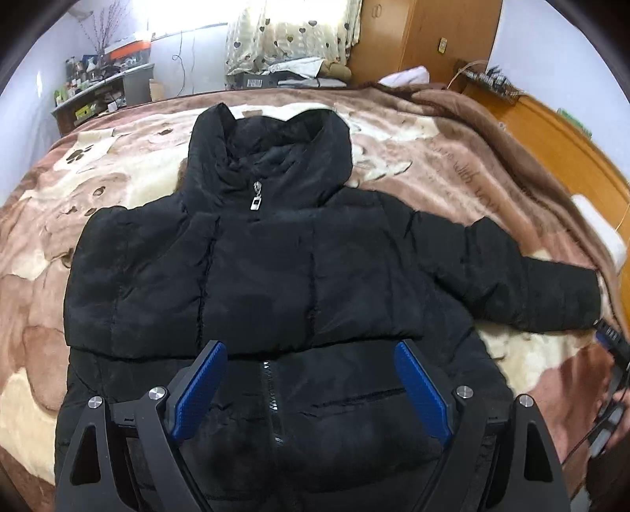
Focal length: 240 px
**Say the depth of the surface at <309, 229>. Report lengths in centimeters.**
24.4

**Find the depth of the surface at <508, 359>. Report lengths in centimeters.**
23.5

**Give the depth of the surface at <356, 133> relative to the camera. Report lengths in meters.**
0.567

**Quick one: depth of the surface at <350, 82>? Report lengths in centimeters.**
122.2

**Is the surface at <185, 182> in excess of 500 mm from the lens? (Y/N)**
N.

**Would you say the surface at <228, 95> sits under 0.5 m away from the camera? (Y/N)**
N.

